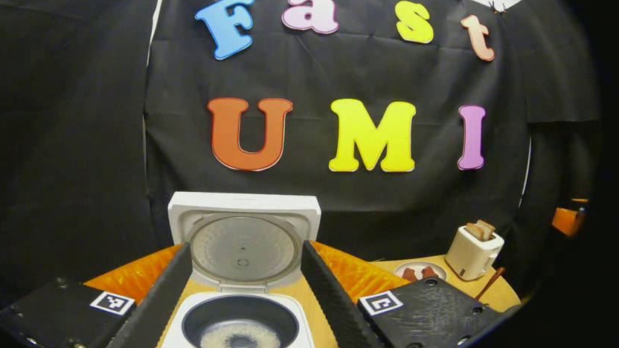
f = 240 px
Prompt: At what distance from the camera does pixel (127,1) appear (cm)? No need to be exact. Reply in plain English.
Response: Pixel (127,1) has a depth from the camera of 46 centimetres.

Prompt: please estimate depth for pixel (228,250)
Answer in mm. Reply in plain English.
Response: Pixel (228,250) sits 347 millimetres from the camera.

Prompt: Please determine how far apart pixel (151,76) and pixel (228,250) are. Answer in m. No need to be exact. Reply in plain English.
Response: The distance of pixel (151,76) from pixel (228,250) is about 0.84 metres.

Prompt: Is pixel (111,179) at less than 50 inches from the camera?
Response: yes

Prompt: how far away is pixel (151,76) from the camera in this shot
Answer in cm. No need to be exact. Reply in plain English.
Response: Along the camera's viewing axis, pixel (151,76) is 71 centimetres out.

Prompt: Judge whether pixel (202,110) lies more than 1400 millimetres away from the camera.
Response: no

